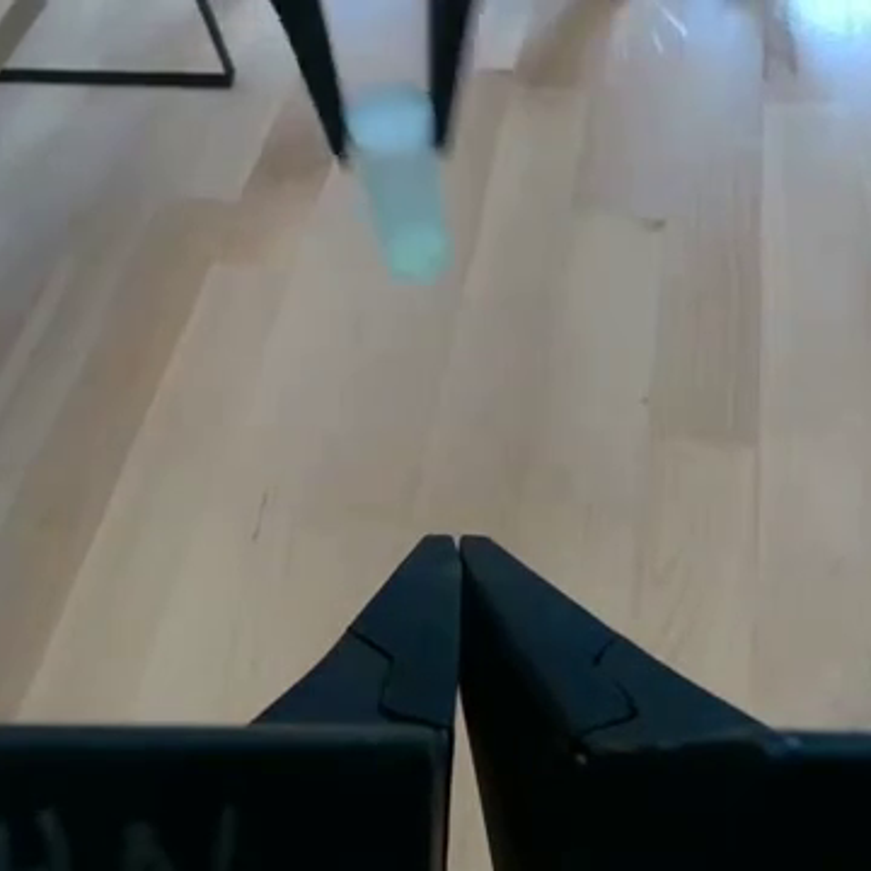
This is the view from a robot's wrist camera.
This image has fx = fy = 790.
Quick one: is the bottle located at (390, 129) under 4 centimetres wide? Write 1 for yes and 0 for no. 1
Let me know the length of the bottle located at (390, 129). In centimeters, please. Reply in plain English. Probably 6.5 centimetres.
